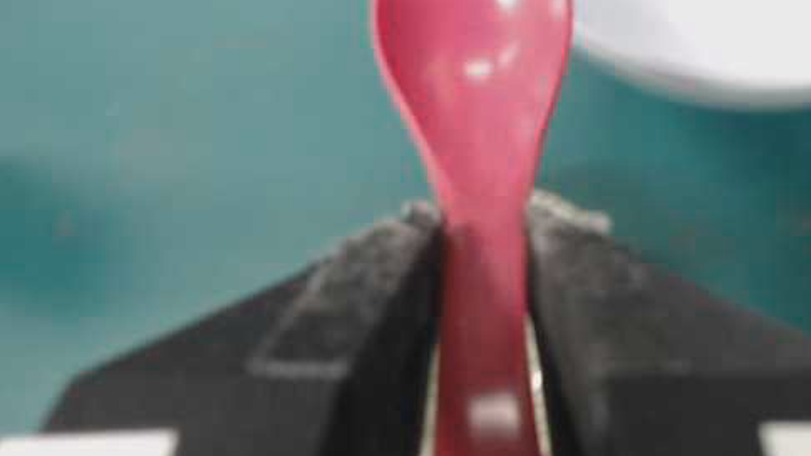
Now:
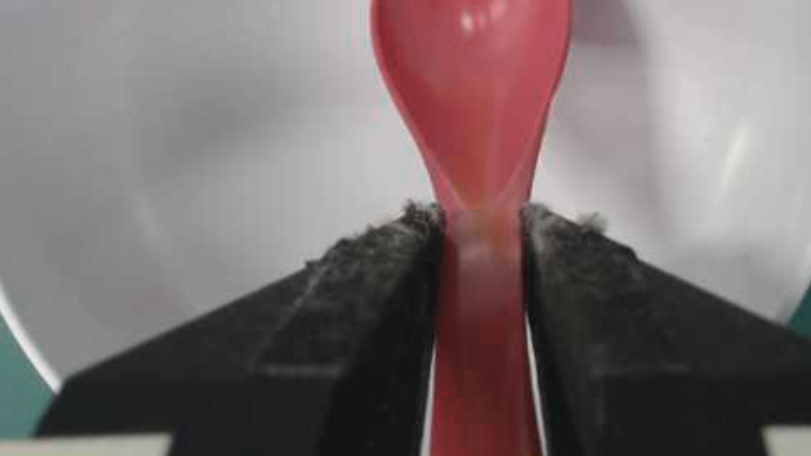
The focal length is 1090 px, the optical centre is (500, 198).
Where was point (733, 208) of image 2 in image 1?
out of view
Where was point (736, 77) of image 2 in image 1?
out of view
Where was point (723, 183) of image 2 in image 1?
out of view
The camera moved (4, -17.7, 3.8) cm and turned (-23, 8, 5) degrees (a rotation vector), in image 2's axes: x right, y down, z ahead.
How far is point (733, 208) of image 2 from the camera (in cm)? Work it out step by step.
Match in image 1: out of view, so can't triangulate
Depth ≈ 19.4 cm
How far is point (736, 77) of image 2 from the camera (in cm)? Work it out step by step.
Match in image 1: out of view, so can't triangulate
Depth ≈ 20.2 cm
